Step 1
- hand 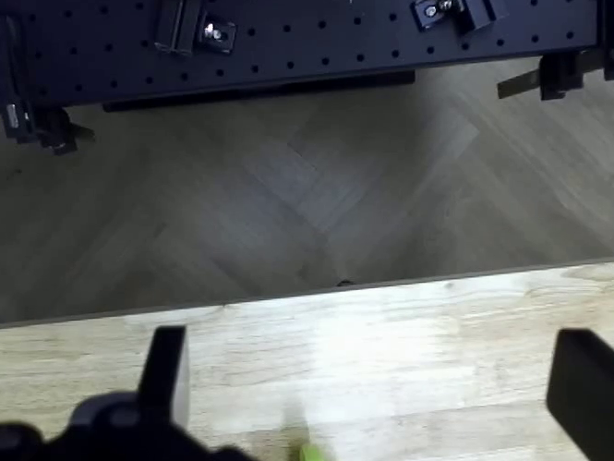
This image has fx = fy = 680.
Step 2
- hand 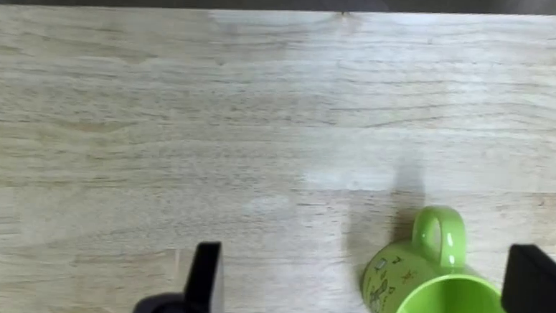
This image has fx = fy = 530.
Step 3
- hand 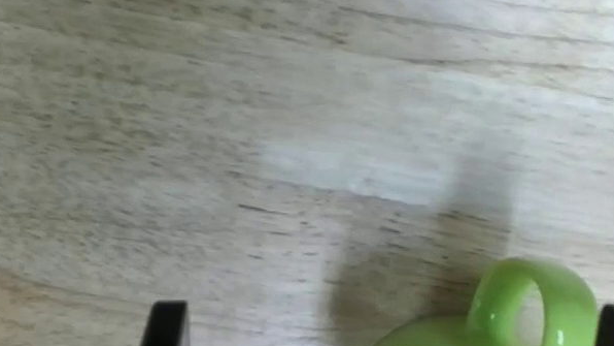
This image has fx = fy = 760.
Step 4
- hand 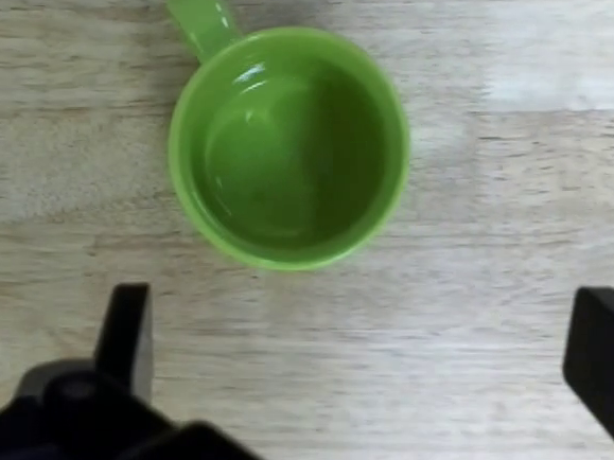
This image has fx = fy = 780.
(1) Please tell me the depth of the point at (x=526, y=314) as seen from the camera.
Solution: It's about 0.380 meters away.
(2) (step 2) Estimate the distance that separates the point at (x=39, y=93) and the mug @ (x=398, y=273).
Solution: It comes to 0.303 meters.
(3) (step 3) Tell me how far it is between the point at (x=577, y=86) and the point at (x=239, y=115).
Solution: ~0.123 meters
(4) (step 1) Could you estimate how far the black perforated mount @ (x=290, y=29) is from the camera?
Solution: It's about 0.614 meters away.
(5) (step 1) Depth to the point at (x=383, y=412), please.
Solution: 0.711 meters.
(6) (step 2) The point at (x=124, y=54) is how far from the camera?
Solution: I'd say 0.409 meters.
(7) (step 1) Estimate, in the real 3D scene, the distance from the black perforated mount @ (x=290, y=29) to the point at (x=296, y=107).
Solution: Looks like 0.737 meters.
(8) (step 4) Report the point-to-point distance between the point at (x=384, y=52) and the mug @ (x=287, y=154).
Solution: I'd say 0.070 meters.
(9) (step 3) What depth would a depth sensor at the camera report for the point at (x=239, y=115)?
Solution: Roughly 0.279 meters from the viewpoint.
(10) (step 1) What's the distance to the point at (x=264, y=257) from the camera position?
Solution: I'd estimate 1.375 meters.
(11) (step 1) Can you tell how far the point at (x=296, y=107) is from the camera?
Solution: Somewhere near 1.349 meters.
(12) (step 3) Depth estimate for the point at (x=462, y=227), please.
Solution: Its depth is about 0.293 meters.
